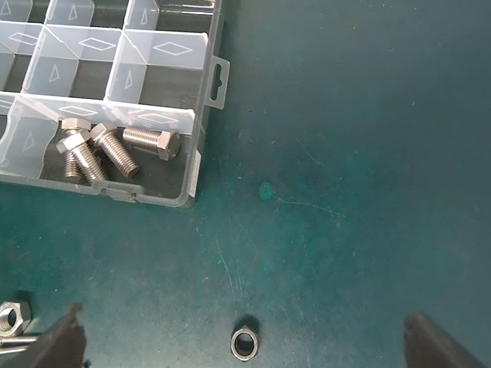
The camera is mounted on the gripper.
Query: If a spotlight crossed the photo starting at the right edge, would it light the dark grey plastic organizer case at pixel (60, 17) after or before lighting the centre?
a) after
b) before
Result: a) after
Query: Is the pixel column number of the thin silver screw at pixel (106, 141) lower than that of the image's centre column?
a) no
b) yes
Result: b) yes
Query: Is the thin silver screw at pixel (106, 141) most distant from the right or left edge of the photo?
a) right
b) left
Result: a) right
